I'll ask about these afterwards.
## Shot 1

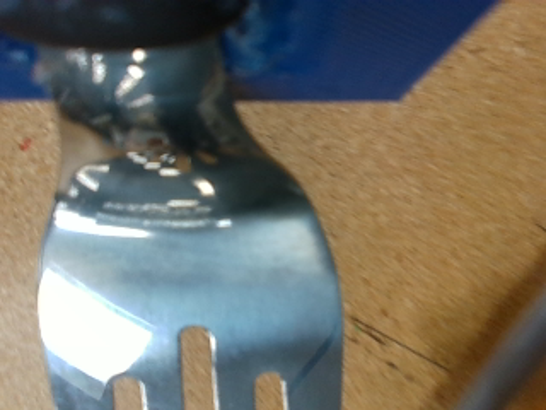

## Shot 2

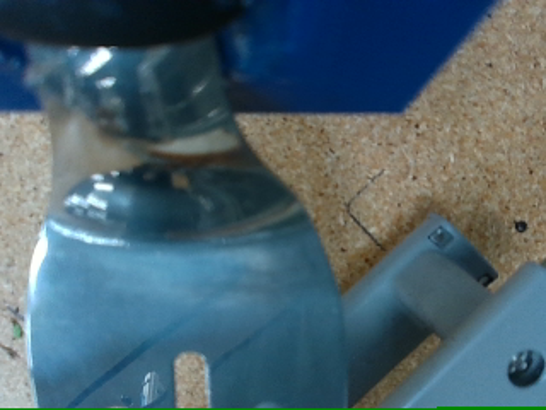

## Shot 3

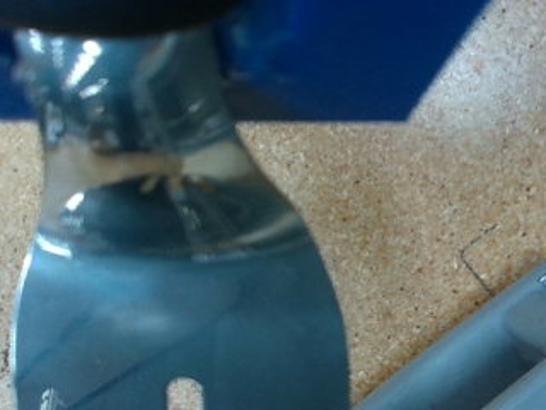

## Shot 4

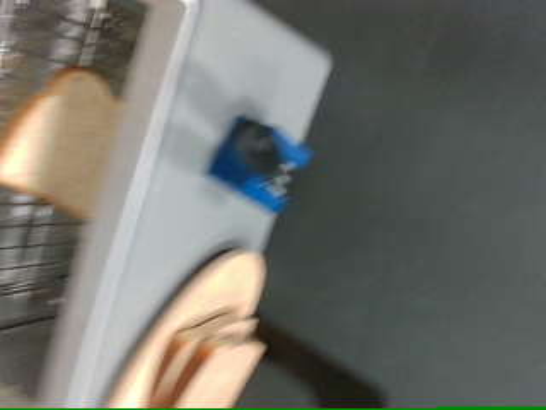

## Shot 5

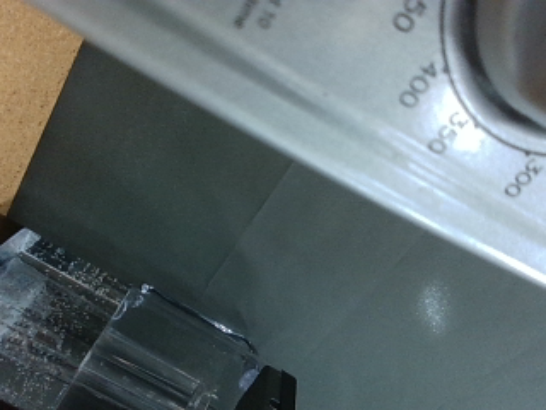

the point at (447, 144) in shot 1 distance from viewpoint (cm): 23.1
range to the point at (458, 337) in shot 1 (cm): 26.2
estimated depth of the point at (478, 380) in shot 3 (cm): 14.5
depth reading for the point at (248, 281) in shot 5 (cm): 49.2
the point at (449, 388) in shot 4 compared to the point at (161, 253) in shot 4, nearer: point at (161, 253) in shot 4
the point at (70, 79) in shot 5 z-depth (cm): 43.3
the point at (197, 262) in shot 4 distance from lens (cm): 39.5
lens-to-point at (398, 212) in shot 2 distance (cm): 14.9
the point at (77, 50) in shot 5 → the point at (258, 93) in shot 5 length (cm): 40.0
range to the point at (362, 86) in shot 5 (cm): 6.8
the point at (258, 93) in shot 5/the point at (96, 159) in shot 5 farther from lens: point at (96, 159) in shot 5
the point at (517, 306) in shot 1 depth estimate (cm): 26.0
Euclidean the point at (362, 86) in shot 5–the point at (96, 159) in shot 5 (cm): 42.8
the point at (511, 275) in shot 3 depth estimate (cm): 16.9
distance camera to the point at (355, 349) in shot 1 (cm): 25.8
